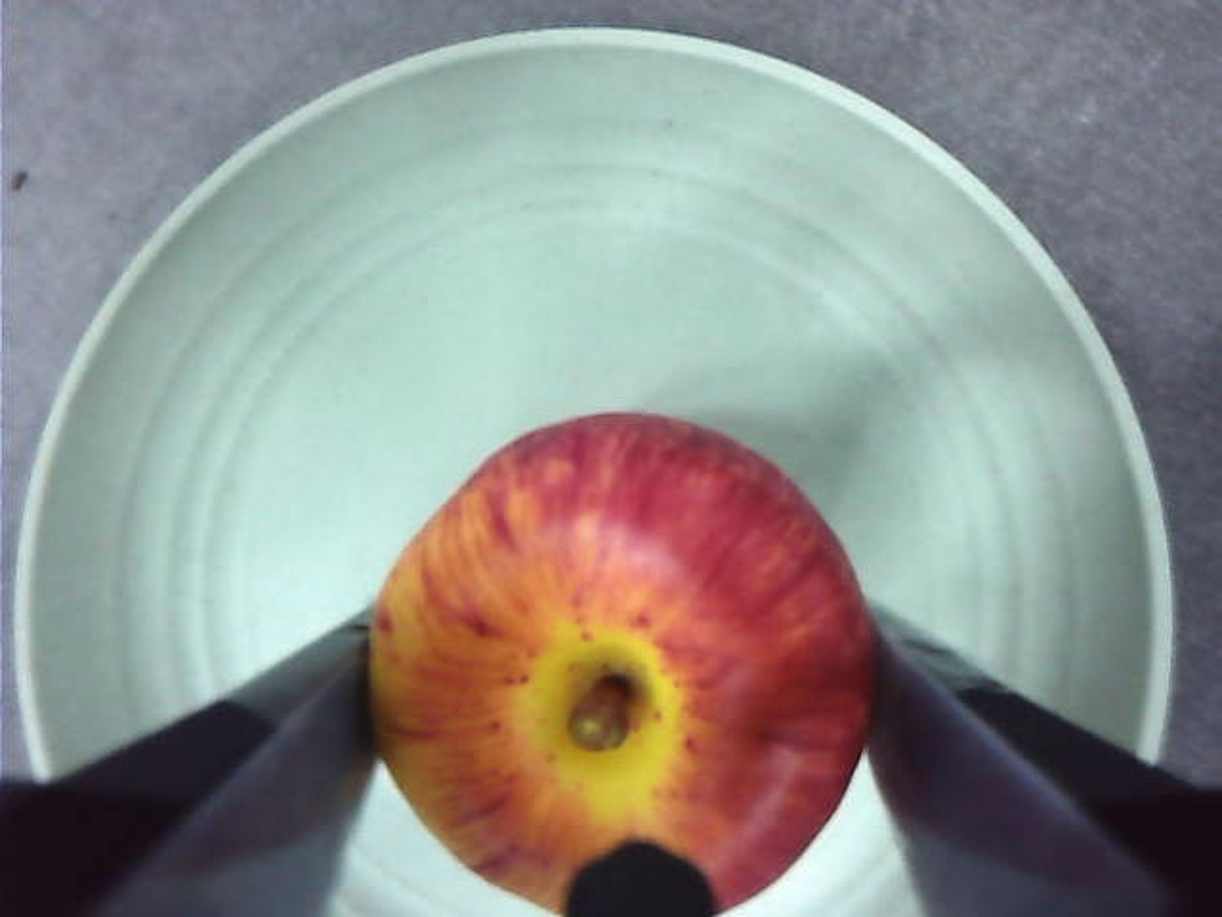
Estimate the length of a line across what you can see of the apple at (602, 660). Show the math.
Real span ≈ 6.4 cm
Opposite edges: (370, 666), (872, 655)
Span in the image = sqrt((872 - 370)^2 + (666 - 655)^2) = 502 px
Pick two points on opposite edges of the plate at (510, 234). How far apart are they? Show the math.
Real span ≈ 19.3 cm
Opposite edges: (54, 407), (1121, 388)
Span in the image = sqrt((1121 - 54)^2 + (407 - 388)^2) = 1067 px
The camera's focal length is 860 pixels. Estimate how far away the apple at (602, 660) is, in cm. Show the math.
Depth = focal length * real span / span in the image = 860 * 6.4 / 502 = 11.0 cm
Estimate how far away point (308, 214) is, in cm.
17.5
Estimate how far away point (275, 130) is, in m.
0.169
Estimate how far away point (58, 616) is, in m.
0.164
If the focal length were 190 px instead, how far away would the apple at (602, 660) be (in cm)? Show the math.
Depth = focal length * real span / span in the image = 190 * 6.4 / 502 = 2.4 cm
